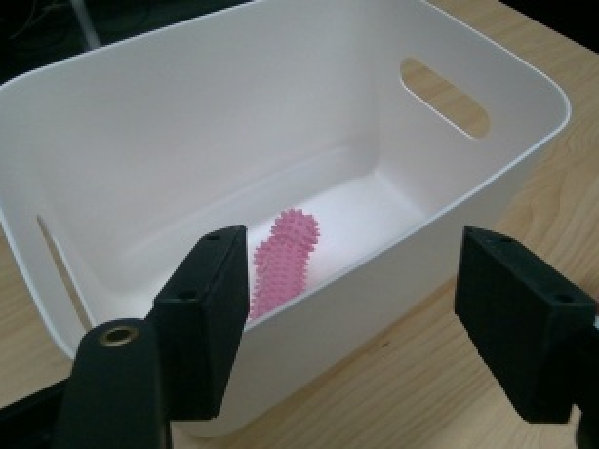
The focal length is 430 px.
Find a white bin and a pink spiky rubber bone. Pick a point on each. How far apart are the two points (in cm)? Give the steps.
White bin: at (240, 116), depth ≈ 31.4 cm
Pink spiky rubber bone: at (281, 252), depth ≈ 26.6 cm
Difference across the image ≈ 10.5 cm
Depth difference = 31.4 − 26.6 = 4.8 cm
Distance = √(difference across the image² + depth difference²) = √(10.5² + 4.8²) = 11.5 cm
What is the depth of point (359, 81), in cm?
33.7
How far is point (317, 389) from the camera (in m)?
0.275
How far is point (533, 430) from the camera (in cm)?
26.5
